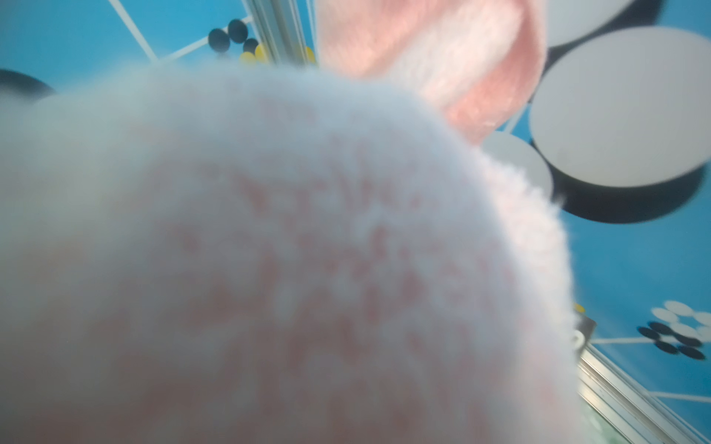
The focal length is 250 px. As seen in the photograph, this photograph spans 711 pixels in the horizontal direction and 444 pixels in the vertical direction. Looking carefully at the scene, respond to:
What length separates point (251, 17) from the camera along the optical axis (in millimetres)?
268

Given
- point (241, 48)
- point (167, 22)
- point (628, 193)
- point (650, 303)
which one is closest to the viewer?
point (628, 193)

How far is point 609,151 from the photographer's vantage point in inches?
5.21

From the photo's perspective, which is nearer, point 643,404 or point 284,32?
point 643,404

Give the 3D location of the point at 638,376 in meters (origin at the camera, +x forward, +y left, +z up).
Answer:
(0.198, -0.218, -0.118)

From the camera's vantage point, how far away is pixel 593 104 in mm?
126

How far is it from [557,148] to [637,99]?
4.0cm

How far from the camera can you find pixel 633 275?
6.49 inches

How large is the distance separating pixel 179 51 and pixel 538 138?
32.0 cm

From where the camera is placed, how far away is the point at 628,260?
16.2 cm

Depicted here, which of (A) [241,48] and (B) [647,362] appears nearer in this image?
(B) [647,362]

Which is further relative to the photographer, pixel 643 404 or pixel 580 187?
pixel 643 404

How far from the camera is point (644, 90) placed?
10.9 cm

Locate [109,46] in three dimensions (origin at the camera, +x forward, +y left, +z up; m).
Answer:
(0.206, 0.213, 0.133)

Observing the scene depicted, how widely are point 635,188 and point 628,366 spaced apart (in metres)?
0.159

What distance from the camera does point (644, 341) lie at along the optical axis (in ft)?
0.613

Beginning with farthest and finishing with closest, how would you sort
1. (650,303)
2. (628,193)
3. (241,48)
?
1. (241,48)
2. (650,303)
3. (628,193)

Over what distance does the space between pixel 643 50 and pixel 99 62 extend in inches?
14.10

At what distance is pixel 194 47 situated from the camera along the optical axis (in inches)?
9.83

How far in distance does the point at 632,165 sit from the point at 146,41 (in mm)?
366

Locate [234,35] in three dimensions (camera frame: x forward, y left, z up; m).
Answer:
(0.270, 0.143, 0.186)

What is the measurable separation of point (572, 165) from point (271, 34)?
30.0cm

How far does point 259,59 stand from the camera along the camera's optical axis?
0.979ft
